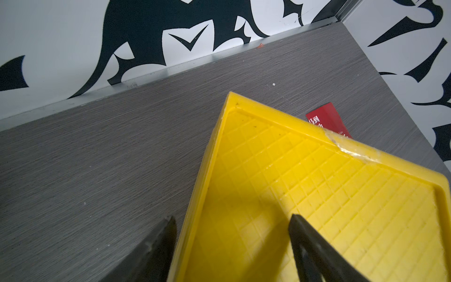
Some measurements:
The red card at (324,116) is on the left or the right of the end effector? right
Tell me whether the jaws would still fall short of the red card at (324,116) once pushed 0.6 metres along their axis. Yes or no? no
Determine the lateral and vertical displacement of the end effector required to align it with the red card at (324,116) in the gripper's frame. right 0.251 metres / down 0.058 metres
